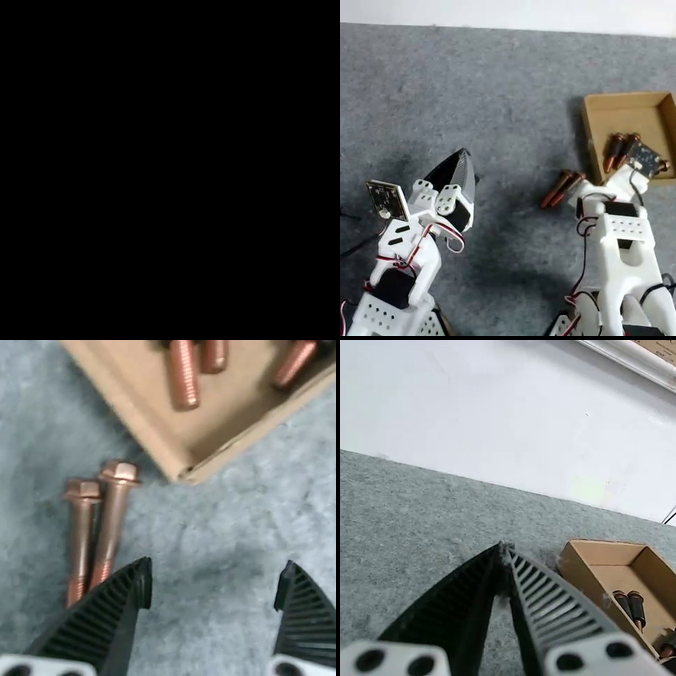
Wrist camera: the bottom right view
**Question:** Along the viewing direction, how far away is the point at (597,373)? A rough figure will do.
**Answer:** About 18 inches.

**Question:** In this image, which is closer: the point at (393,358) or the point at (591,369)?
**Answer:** The point at (393,358).

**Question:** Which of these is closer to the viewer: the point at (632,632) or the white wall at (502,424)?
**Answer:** The point at (632,632).

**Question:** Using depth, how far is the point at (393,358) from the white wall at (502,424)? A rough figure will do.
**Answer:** About 6 inches.

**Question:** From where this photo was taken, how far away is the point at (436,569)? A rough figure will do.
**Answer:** About 12 inches.

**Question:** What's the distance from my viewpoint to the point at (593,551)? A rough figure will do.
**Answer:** About 16 inches.

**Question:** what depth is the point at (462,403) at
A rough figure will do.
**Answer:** About 17 inches.

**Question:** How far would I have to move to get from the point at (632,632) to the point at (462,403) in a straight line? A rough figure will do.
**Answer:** About 14 inches.

